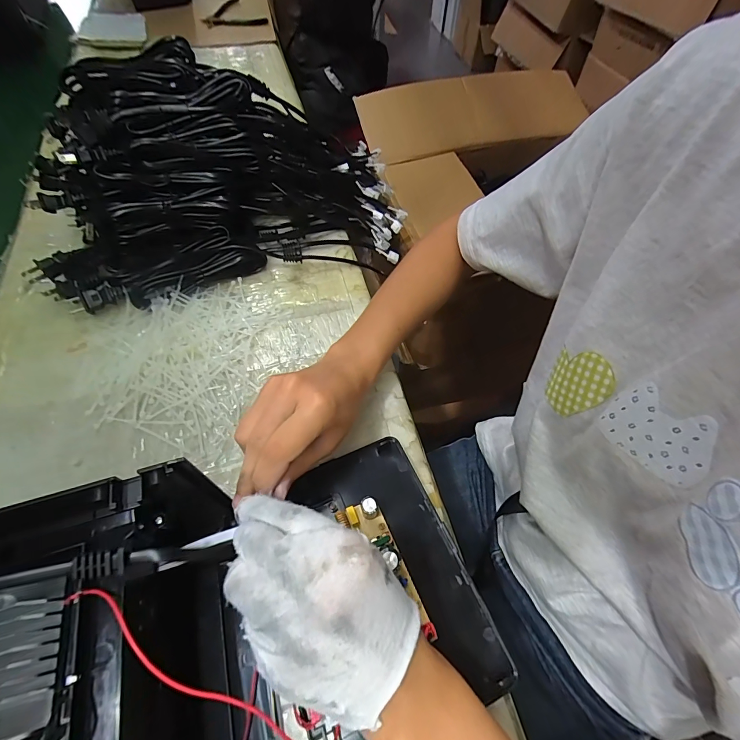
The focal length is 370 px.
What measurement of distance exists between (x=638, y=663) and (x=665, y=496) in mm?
211

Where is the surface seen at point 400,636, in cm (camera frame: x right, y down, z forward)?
(1.6, 13.5, 18.9)

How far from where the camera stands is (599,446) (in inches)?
10.35

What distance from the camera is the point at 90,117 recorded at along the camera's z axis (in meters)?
0.404

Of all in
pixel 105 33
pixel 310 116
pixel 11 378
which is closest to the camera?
pixel 11 378

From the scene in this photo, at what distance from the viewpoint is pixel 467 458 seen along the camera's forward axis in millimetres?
513

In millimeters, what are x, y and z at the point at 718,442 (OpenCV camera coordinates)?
(183, 38, 195)

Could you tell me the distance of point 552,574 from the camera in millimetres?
361

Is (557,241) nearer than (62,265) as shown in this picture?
Yes

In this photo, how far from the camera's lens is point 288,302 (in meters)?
0.428

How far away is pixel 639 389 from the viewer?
227 mm

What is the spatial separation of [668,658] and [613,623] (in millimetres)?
53

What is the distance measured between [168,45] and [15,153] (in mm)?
1004

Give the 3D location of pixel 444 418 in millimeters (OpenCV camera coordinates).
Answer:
(190, 123, 953)

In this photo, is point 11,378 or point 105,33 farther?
point 105,33

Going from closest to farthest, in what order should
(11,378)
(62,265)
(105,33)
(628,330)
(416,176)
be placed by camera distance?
1. (628,330)
2. (11,378)
3. (62,265)
4. (416,176)
5. (105,33)

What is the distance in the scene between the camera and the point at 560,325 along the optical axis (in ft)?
1.049

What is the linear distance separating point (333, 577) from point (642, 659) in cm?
33.4

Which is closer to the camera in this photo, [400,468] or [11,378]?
[400,468]

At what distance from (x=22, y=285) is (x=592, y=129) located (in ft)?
1.915

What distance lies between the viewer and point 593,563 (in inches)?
12.11

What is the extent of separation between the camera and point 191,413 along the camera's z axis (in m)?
0.351

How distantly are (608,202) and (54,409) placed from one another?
0.494m
